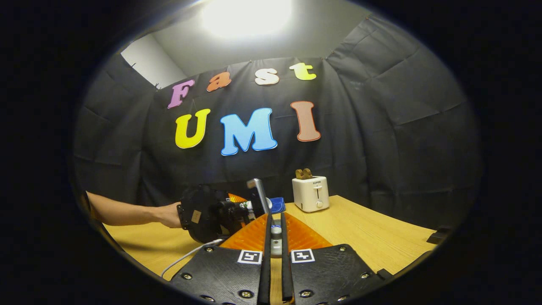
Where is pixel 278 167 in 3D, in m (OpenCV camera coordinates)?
(0.046, 0.075, 0.792)

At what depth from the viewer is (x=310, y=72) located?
93.9 cm

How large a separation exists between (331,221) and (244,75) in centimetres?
133.8

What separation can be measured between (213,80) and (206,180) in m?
1.01

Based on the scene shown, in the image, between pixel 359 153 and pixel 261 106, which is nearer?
pixel 359 153

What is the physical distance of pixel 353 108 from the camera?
71.4 cm

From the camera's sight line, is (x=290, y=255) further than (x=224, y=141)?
No

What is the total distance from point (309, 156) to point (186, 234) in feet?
2.56

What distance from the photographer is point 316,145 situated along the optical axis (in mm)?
813

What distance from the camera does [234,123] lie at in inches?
33.22

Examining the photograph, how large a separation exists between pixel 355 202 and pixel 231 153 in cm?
82.7

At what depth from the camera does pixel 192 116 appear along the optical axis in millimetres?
843

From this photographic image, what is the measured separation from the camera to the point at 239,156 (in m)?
0.80

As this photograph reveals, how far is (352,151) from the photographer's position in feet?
2.33

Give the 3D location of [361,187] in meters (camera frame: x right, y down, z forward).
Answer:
(0.522, 0.203, 0.627)

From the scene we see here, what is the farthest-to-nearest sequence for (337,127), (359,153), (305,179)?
1. (337,127)
2. (359,153)
3. (305,179)

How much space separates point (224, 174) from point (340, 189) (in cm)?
72.5

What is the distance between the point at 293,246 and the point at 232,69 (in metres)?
1.50

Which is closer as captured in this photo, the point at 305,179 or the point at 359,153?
the point at 305,179

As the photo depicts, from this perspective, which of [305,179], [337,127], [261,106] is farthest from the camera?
[261,106]

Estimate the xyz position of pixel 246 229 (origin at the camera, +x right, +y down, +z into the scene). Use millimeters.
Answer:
(-22, 76, 103)

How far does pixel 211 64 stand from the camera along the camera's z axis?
3.851 feet

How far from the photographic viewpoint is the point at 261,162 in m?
0.80
